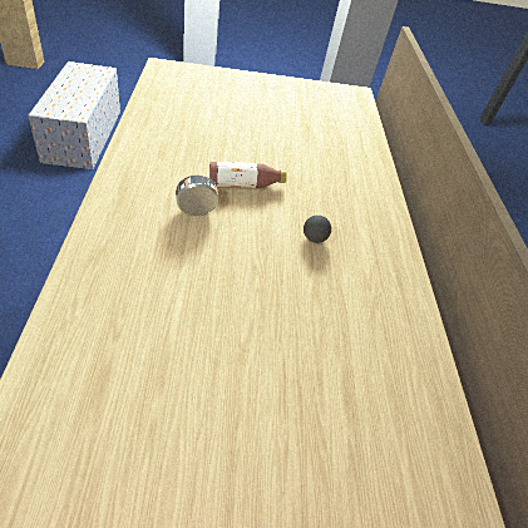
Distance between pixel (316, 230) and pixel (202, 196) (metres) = 0.24
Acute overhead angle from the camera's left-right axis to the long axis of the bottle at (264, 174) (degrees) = 7
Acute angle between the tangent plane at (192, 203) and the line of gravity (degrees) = 0
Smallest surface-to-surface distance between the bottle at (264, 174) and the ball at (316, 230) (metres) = 0.13
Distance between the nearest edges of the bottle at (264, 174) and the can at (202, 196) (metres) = 0.05
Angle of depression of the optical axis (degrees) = 47
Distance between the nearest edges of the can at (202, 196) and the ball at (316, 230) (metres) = 0.18
